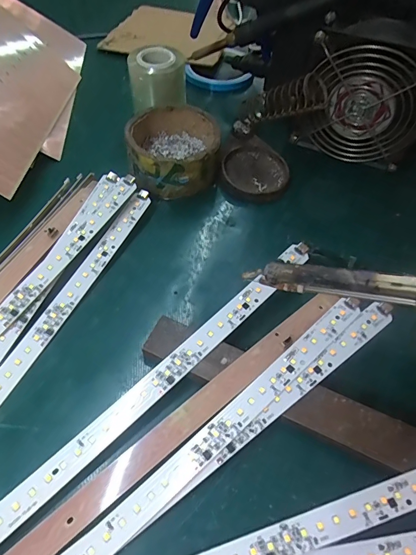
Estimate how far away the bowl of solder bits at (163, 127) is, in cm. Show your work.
Edge pixels: (125, 142), (220, 142)
Physical size ≈ 9.2 cm
Size in the image = 220 - 125 = 95 px
Focal length ≈ 380 px
Depth = focal length · physical size / size in the image = 380 · 9.2 / 95 = 36.8 cm
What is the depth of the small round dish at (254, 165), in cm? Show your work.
Edge pixels: (219, 173), (290, 173)
Physical size ≈ 7.0 cm
Size in the image = 290 - 219 = 71 px
Depth = focal length · physical size / size in the image = 380 · 7.0 / 71 = 37.5 cm
